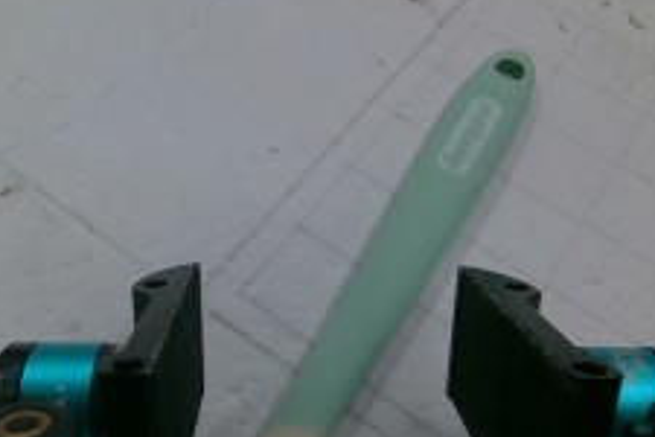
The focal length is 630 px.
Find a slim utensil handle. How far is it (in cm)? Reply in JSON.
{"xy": [409, 234], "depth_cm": 12.9}
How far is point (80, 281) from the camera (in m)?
0.124
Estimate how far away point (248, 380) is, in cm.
11.6
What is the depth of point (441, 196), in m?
0.133
